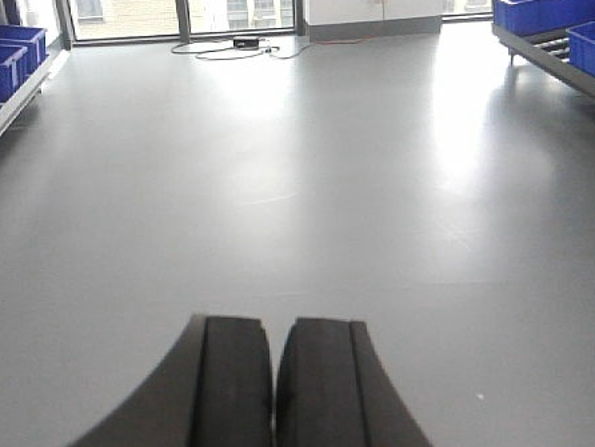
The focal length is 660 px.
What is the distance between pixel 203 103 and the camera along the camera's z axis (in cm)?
315.2

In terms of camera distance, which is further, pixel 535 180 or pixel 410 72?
pixel 410 72

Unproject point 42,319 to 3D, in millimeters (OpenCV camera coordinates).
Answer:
(-659, 248, 1674)

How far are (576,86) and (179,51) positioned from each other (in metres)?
2.314

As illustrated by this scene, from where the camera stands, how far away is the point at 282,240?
199.0cm

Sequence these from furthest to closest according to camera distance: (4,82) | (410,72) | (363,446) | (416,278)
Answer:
(410,72) > (4,82) > (416,278) > (363,446)

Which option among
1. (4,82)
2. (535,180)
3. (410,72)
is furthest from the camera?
(410,72)

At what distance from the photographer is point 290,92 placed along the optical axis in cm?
324.1

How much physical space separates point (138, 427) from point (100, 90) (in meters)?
3.562

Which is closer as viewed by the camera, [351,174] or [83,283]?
[83,283]

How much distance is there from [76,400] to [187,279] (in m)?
0.497

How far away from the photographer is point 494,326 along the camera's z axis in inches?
62.78

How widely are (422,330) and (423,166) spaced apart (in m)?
0.972

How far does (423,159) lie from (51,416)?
1615mm

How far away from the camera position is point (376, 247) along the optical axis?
193.4 centimetres

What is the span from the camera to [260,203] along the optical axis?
7.266 feet

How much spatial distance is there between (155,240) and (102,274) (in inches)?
8.52

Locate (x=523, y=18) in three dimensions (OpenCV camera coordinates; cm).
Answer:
(108.7, -99.3, 326.7)

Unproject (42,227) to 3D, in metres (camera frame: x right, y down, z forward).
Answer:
(-0.832, 0.013, 2.113)

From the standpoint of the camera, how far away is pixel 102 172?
2471 mm

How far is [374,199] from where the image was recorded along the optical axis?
7.225 feet

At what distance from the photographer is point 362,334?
4.80 inches
